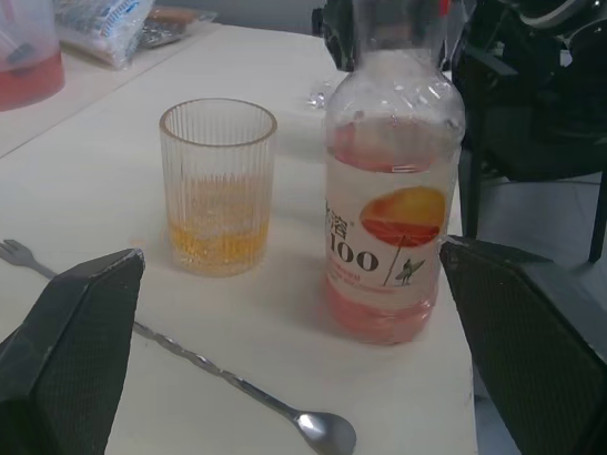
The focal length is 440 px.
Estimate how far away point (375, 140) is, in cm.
18.3
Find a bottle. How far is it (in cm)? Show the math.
Location: (396, 122)
Endpoints: (326, 147), (459, 147)
Apparent size = 459 - 326 = 133 px
Physical size: about 5.7 cm
Distance from the camera = focal length * physical size / apparent size = 440 * 5.7 / 133 = 18.9 cm
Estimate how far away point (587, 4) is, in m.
0.29
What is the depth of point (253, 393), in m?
0.22
